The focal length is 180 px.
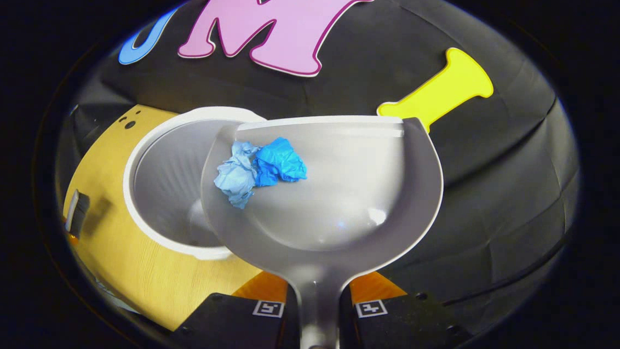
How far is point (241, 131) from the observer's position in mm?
176

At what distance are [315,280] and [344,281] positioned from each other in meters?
0.020

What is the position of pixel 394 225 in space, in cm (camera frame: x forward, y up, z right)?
(12.7, -4.7, 7.0)

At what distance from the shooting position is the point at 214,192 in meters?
0.140

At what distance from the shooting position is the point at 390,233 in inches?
4.82

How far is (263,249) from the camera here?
0.124m

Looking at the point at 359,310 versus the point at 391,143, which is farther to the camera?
the point at 391,143

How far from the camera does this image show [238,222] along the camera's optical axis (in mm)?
140

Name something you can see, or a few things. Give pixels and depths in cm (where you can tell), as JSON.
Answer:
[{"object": "garbage bin", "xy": [166, 178]}, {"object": "trash", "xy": [260, 169], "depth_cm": 16.0}, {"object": "dustpan", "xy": [342, 200], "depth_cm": 15.4}]

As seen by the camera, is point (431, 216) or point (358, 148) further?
point (358, 148)

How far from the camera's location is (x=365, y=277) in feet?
0.302

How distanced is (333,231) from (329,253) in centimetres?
2.2

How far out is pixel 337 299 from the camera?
7.6 cm

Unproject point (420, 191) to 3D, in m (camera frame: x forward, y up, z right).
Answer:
(0.124, -0.015, 0.092)

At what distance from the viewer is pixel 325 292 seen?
0.084 m

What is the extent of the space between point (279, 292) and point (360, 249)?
0.074 m

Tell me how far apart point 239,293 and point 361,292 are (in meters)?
0.071

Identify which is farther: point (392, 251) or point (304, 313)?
point (392, 251)
